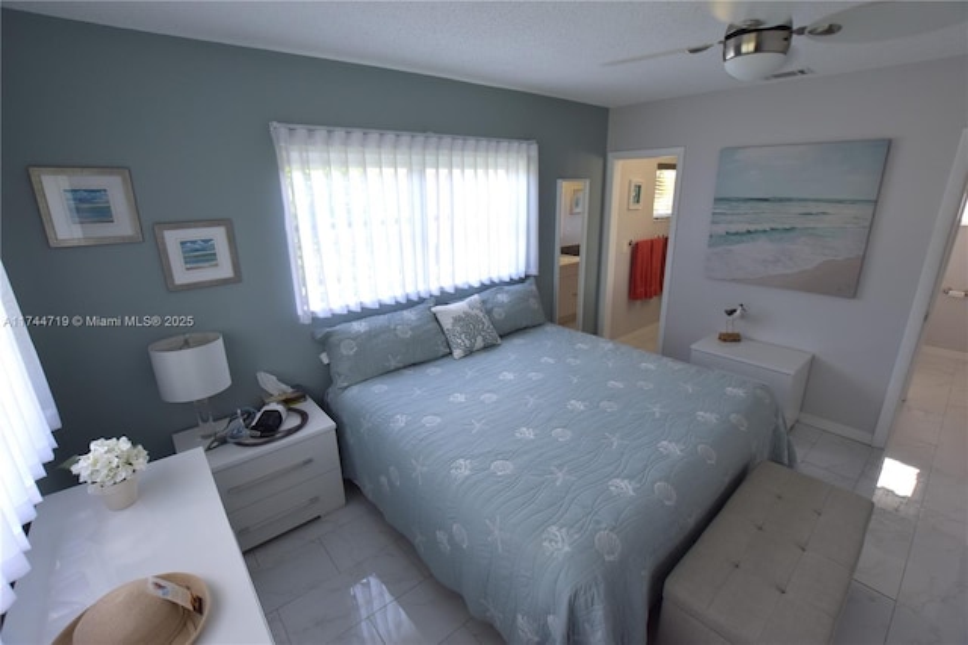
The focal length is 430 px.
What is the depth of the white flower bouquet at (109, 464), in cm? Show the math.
Opposite edges: (72, 473), (145, 449)
Real size ≈ 25.4 cm
Apparent size = √((145 − 72)² + (473 − 449)²) = 77 px
Depth = focal length × real size / apparent size = 430 × 25.4 / 77 = 141.8 cm
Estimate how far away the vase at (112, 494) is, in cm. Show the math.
Opposite edges: (88, 492), (138, 483)
Real size ≈ 17.2 cm
Apparent size = √((138 − 88)² + (492 − 483)²) = 51 px
Depth = focal length × real size / apparent size = 430 × 17.2 / 51 = 145.0 cm
